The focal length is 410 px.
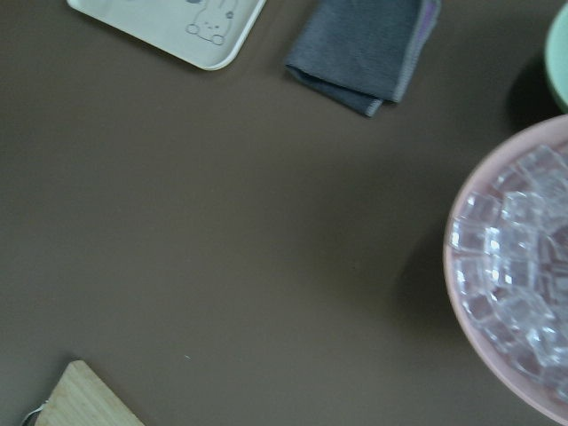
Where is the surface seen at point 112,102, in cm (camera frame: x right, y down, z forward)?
(-22.1, -14.0, 52.4)

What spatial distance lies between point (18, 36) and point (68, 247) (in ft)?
1.123

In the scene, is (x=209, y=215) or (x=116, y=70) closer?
(x=209, y=215)

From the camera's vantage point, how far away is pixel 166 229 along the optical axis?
468 millimetres

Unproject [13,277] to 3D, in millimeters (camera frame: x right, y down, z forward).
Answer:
(-351, 85, 530)

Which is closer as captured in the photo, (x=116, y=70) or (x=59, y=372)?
(x=59, y=372)

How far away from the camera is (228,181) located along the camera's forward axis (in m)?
0.452

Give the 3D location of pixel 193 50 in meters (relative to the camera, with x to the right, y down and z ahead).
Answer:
(-0.112, -0.196, 0.498)

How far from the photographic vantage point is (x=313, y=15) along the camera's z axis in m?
0.445

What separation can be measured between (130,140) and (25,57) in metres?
0.247

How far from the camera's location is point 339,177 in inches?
16.21

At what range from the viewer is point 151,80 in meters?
0.510

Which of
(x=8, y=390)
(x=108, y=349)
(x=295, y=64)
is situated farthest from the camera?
(x=8, y=390)

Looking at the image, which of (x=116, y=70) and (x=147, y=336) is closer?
(x=147, y=336)

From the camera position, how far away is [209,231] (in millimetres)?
450

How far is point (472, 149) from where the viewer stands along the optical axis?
376 mm

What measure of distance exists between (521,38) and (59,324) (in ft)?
1.922

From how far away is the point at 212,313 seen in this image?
433 mm

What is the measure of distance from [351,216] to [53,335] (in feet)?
1.260

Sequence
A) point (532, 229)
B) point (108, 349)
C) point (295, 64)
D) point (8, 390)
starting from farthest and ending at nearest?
1. point (8, 390)
2. point (108, 349)
3. point (295, 64)
4. point (532, 229)

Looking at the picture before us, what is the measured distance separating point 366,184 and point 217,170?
16.6 centimetres

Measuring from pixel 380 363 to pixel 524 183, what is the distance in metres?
0.195

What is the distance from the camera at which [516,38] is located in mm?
380
